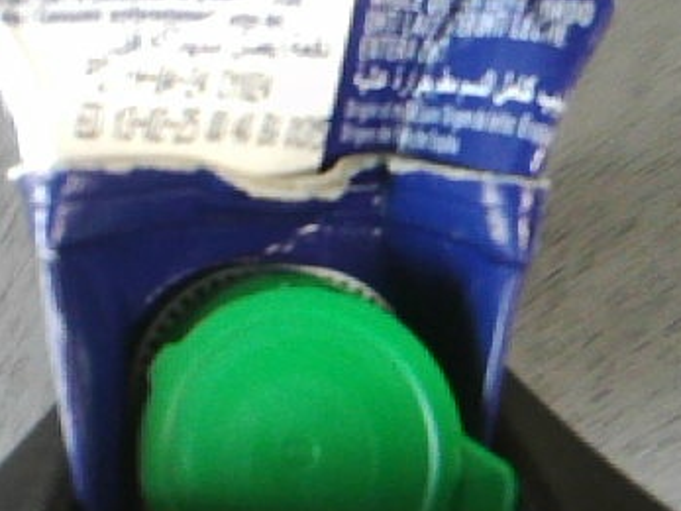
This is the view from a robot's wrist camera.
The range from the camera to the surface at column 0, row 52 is 8.0 centimeters.
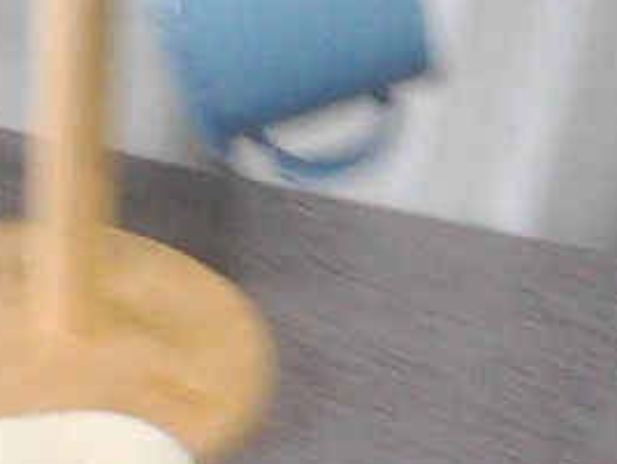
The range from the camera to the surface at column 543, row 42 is 46.7 centimeters.
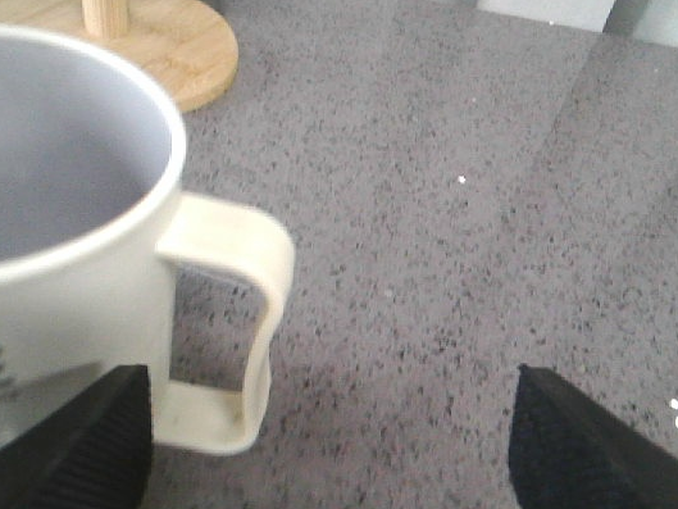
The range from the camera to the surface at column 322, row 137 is 30.8 centimeters.
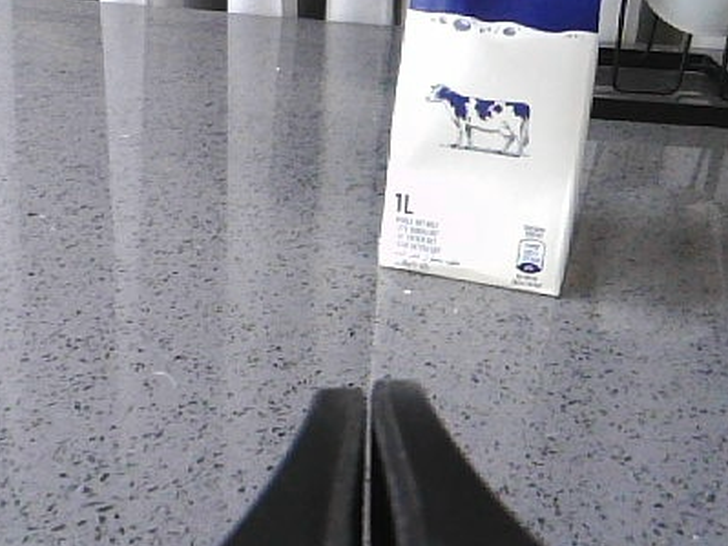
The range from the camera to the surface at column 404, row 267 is 36.9 centimeters.
